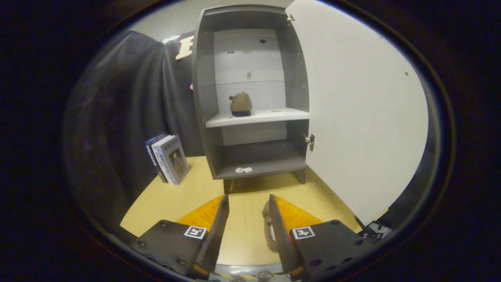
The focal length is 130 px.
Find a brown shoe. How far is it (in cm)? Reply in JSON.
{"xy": [240, 105], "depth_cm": 37.9}
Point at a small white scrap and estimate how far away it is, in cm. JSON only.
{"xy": [241, 170], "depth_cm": 43.1}
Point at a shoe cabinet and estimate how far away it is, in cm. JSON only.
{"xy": [203, 90], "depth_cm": 35.4}
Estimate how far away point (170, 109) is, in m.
0.684
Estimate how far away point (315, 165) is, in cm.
38.5
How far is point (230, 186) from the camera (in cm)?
49.2
